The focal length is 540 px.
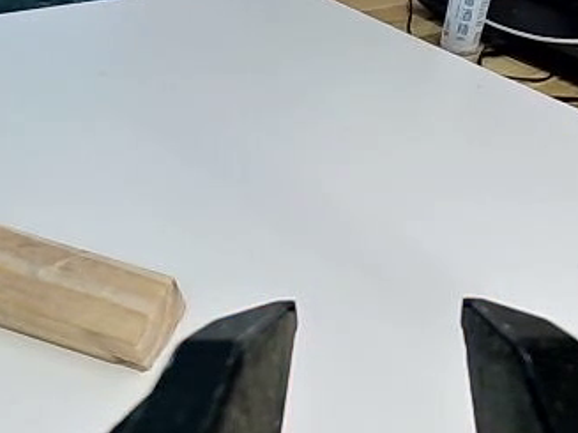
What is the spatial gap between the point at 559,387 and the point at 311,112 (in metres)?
0.348

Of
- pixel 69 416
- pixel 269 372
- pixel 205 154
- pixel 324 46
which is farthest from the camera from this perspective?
pixel 324 46

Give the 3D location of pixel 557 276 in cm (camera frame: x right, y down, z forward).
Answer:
(13.9, 3.0, 25.9)

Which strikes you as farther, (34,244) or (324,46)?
(324,46)

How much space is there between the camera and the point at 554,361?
0.211 ft

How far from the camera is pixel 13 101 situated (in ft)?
1.257

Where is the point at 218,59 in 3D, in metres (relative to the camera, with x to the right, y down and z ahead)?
(-0.053, -0.122, 0.457)

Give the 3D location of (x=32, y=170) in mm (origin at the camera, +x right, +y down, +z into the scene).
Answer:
(-135, -23, 320)

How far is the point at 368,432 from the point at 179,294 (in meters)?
0.097

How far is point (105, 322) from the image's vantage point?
0.687ft

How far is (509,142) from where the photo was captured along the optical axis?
0.374 metres

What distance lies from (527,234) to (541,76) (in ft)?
0.933

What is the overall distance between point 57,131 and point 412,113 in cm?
23.3

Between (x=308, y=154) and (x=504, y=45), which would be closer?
(x=308, y=154)

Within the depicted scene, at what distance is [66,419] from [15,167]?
0.172 metres

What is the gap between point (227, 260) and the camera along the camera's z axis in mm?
264

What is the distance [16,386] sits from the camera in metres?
0.209

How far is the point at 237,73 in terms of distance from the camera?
1.445 feet

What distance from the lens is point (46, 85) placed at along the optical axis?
15.83 inches

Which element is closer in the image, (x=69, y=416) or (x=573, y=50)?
(x=69, y=416)

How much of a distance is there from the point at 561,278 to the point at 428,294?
0.075 m

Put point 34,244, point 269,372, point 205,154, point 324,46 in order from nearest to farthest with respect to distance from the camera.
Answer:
point 269,372 → point 34,244 → point 205,154 → point 324,46

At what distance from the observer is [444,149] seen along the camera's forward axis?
36.2 cm
